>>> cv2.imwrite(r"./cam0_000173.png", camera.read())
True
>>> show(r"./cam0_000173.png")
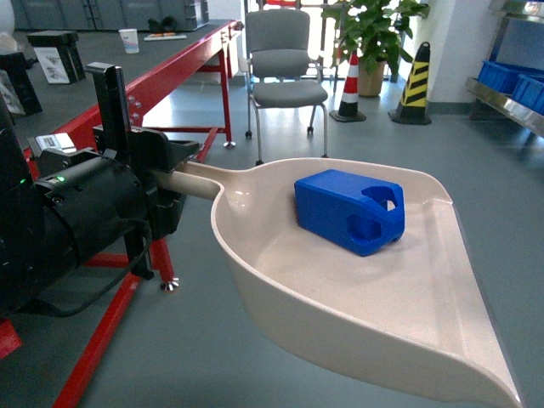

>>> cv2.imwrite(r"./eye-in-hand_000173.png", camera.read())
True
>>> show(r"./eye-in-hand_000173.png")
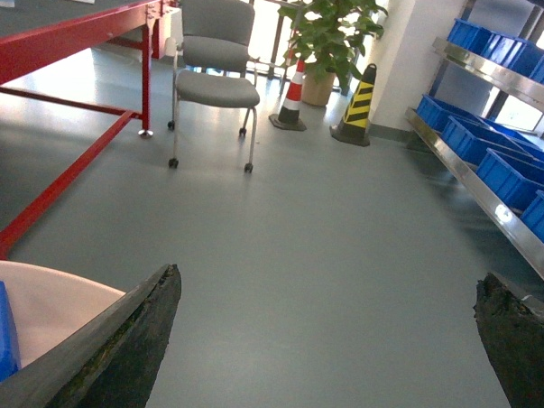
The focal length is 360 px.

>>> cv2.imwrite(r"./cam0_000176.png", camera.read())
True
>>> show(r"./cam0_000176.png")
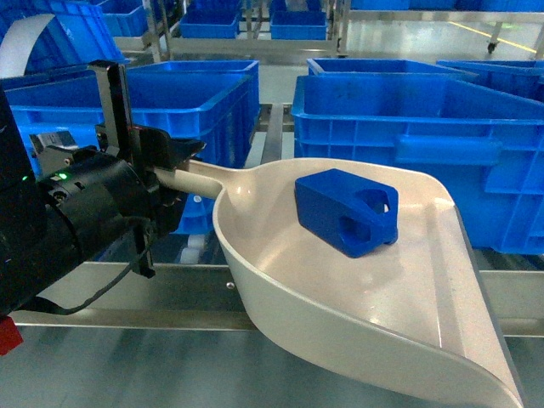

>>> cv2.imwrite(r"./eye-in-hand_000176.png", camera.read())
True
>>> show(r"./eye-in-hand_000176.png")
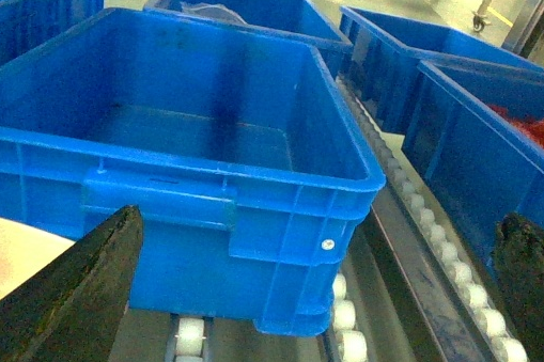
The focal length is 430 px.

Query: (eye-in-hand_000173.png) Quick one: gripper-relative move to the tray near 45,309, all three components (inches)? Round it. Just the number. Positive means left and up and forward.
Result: 7, -5, 4
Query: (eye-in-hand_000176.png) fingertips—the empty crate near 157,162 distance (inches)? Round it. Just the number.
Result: 8
